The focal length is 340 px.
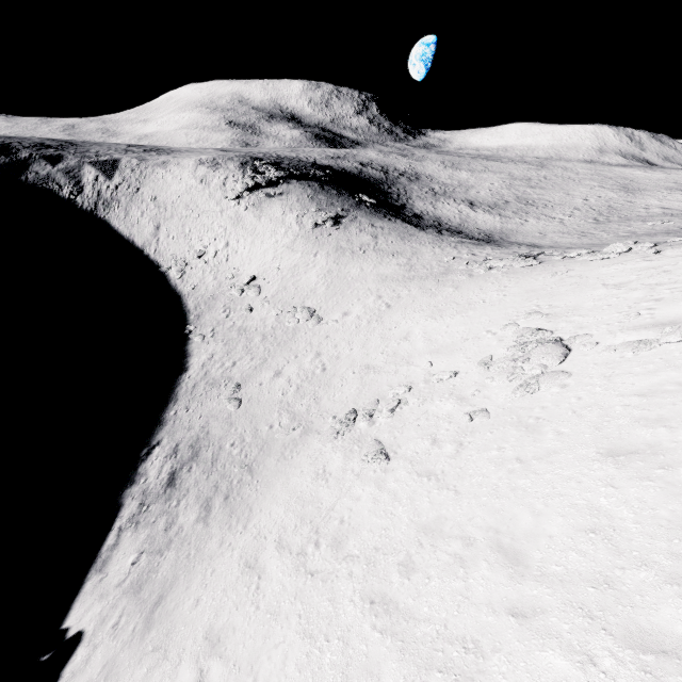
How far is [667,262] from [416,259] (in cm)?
2101

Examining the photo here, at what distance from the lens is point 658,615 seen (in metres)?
5.19

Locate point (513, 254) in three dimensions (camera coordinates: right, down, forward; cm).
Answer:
(1535, -774, 3041)

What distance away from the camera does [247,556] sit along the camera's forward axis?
458 inches

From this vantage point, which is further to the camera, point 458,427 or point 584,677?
point 458,427

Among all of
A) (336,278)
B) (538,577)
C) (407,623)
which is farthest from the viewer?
(336,278)

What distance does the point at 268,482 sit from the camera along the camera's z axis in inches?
597

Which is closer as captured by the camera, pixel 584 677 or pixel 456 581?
pixel 584 677

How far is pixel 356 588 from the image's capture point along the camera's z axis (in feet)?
28.8

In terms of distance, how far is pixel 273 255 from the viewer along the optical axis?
41.0 m

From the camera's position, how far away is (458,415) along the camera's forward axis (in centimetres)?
1331

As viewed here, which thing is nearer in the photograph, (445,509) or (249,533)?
(445,509)

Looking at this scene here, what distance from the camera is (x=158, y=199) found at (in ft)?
154

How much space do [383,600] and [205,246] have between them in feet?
143

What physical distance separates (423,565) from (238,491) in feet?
31.7

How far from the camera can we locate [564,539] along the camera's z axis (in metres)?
7.00

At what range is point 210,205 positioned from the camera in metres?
46.7

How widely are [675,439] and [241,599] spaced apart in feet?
39.3

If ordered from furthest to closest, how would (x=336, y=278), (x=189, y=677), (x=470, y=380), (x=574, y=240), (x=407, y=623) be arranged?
1. (x=574, y=240)
2. (x=336, y=278)
3. (x=470, y=380)
4. (x=189, y=677)
5. (x=407, y=623)

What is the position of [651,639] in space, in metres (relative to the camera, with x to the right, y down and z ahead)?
(4.55, 4.38, 5.00)

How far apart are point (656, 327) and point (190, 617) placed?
1738 cm

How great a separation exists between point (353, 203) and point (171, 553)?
154 feet

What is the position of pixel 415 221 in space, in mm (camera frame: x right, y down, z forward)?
(10568, -17106, 48656)
